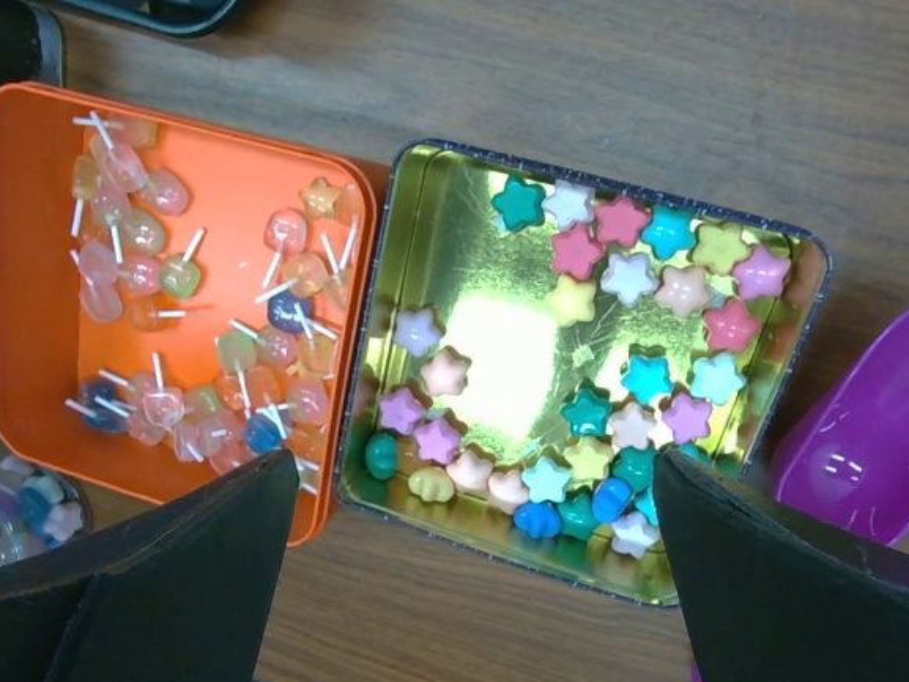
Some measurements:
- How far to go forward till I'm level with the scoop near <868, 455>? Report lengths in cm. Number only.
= 7
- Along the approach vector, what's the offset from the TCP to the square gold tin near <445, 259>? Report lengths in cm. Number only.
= 16
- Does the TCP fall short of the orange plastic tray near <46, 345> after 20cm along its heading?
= No.
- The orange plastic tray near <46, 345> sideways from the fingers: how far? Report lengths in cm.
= 23 left
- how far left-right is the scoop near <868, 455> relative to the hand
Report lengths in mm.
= 174 right
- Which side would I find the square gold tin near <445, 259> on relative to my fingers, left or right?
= left
